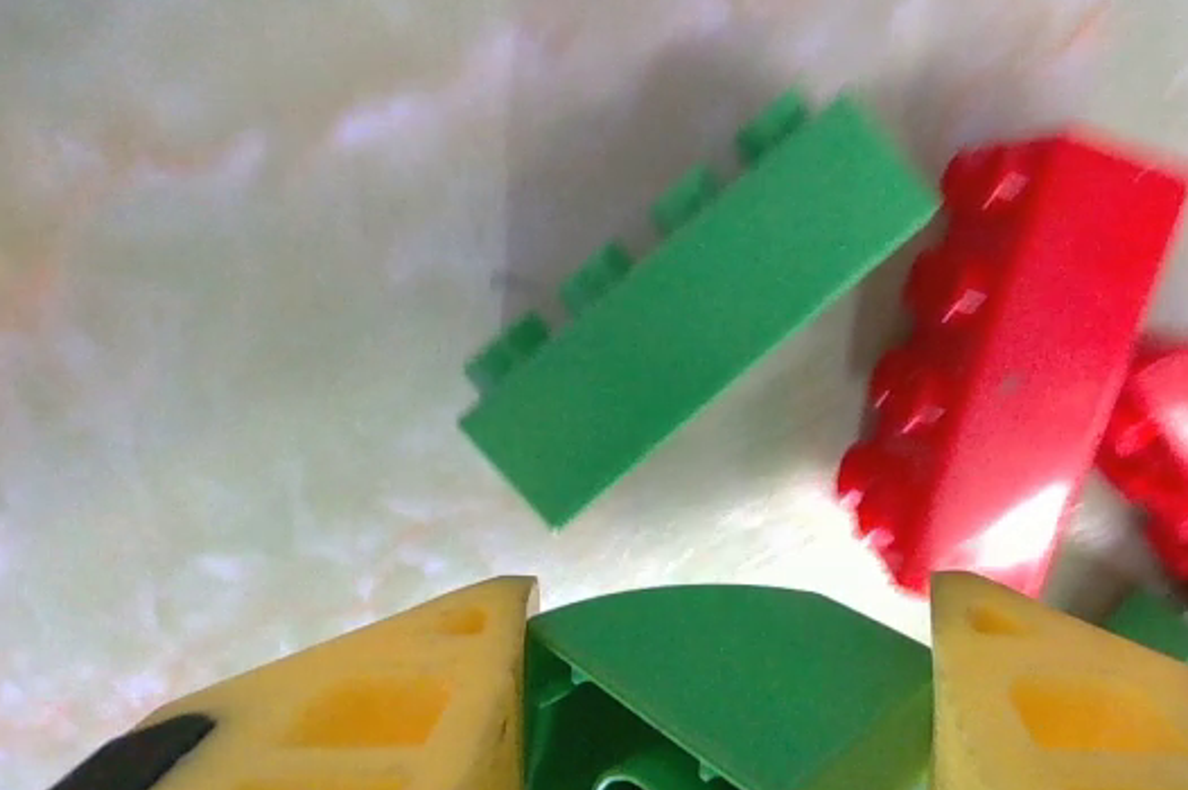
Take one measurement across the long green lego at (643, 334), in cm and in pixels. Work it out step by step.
Actual size ~ 6.3 cm
Edges: (491, 461), (886, 134)
Size in the image = sqrt((886 - 491)**2 + (461 - 134)**2) = 513 px
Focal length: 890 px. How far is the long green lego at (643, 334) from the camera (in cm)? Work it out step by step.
Depth = focal length * actual size / size in the image = 890 * 6.3 / 513 = 10.9 cm
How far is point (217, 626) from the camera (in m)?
0.141
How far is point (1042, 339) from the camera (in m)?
0.113
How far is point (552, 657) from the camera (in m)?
0.081
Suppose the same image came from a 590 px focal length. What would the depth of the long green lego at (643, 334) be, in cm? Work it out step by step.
Depth = focal length * actual size / size in the image = 590 * 6.3 / 513 = 7.2 cm
